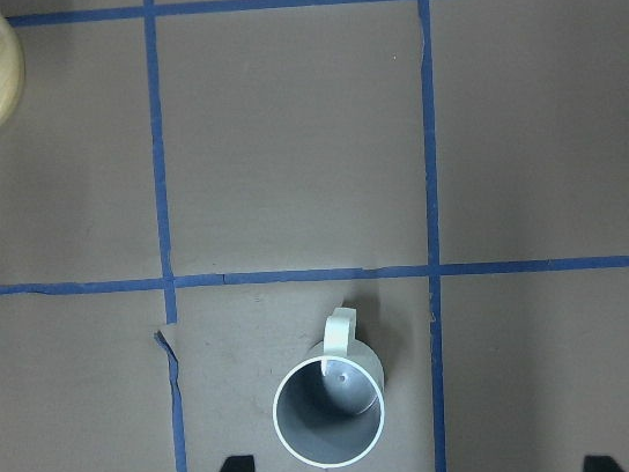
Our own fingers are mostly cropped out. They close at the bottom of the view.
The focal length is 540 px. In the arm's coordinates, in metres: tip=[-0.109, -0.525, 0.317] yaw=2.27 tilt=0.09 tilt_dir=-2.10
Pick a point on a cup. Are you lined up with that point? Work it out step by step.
Cup: at (330, 406)
Where the gripper would land: (400, 329)
Gap right in the picture ≈ -0.065 m
Gap up in the picture ≈ -0.069 m
Picture right, in the arm's axes = (cos(yaw), sin(yaw)) = (cos(2.27), sin(2.27)) = (-0.644, 0.765)
Picture up, in the arm's axes = (-sin(yaw), cos(yaw)) = (-0.765, -0.644)
Move = gap right × picture right + gap up × picture up = -0.065 × (-0.644, 0.765) + (-0.069) × (-0.765, -0.644) = (0.095, -0.005) m
New position = tip + move = (-0.109, -0.525) + (0.095, -0.005) = (-0.014, -0.530) m
Length of the move = √(0.095² + (-0.005)²) = 0.095 m
Lined up (within 0.02 m)? 0.095 ≥ 0.02, so no
